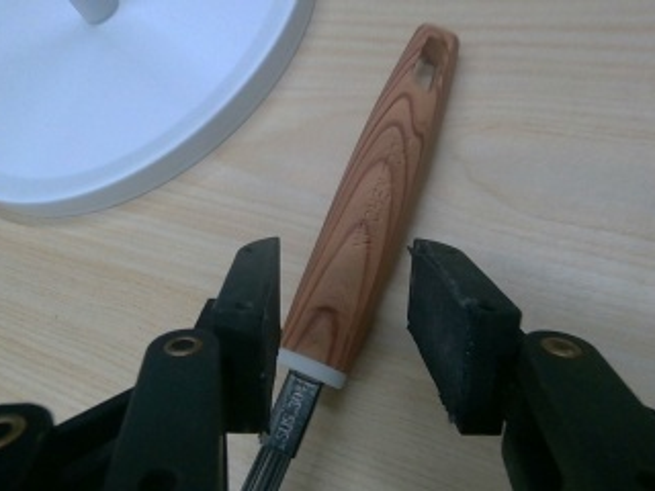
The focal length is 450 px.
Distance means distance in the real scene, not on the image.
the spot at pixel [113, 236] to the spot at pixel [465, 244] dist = 13.1 centimetres
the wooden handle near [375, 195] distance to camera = 12.9 centimetres
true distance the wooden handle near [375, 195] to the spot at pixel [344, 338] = 4.2 centimetres
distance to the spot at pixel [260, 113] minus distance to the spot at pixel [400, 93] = 3.0 centimetres
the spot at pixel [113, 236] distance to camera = 17.2 centimetres
